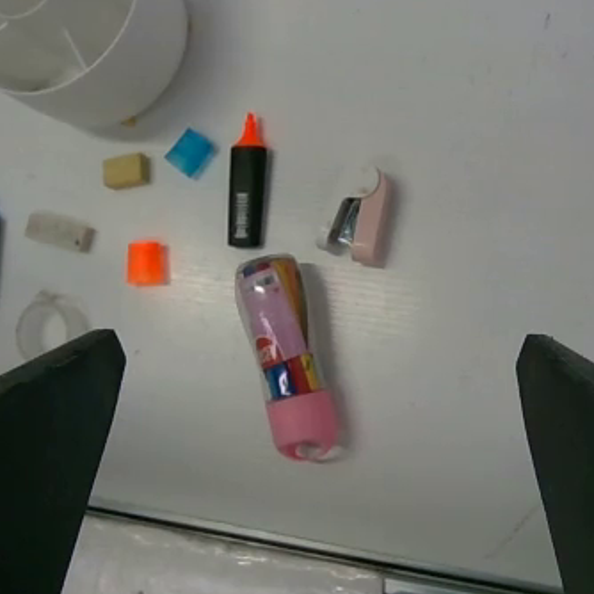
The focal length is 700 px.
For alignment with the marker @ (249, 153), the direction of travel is left.
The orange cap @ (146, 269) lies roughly 39.4 cm from the fingertips.
